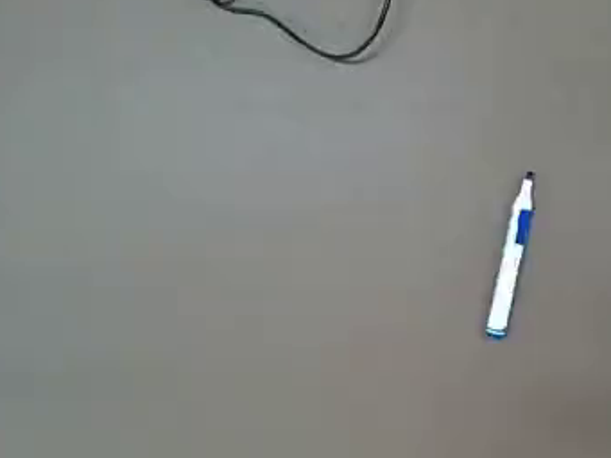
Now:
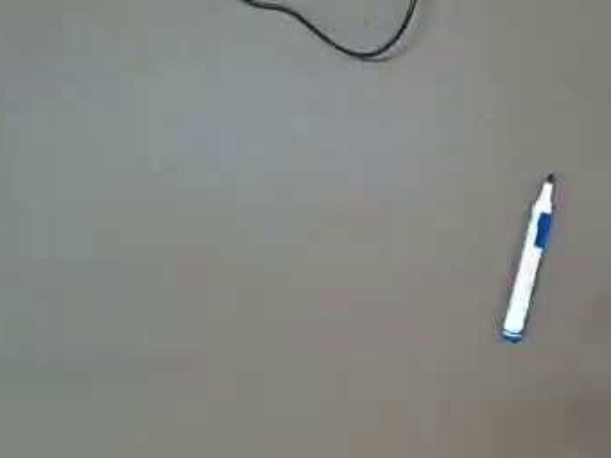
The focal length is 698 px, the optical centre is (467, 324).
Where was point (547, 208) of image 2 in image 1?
[527, 205]
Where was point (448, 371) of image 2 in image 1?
[433, 371]
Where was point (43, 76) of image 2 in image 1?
[22, 86]
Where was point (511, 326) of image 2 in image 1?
[495, 324]
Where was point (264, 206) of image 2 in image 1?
[245, 211]
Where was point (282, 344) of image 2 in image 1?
[266, 348]
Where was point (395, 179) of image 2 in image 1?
[374, 181]
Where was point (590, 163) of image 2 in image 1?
[569, 159]
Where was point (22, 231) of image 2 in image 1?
[5, 242]
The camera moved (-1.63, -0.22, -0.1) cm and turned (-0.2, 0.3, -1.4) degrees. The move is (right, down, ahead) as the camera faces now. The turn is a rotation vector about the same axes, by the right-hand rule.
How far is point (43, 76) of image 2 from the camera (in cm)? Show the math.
Same point in image 1: (22, 86)
Lens distortion: small
Without the rotation = (22, 86) rotated by (0.2, -0.3, 1.4) degrees = (22, 72)
Shift in x = 22 − 43 = -21 px
Pixels from centre = 22 − 467 = -445 px
Depth = (focal length × move right − pixels from centre × move ahead) / shift = (698 × (-1.63) − (-445) × (-0.1)) / (-21) = (-1137.74 − 44.5) / (-21) = -1182.24 / (-21) = 56.3 cm
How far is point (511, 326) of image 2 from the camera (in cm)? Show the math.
Same point in image 1: (495, 324)
Lens distortion: small
Without the rotation = (495, 324) rotated by (0.2, -0.3, 1.4) degrees = (491, 322)
Shift in x = 491 − 511 = -20 px
Pixels from centre = 491 − 467 = 24 px
Depth = (focal length × move right − pixels from centre × move ahead) / shift = (698 × (-1.63) − 24 × (-0.1)) / (-20) = (-1137.74 − (-2.4)) / (-20) = -1135.34 / (-20) = 56.8 cm
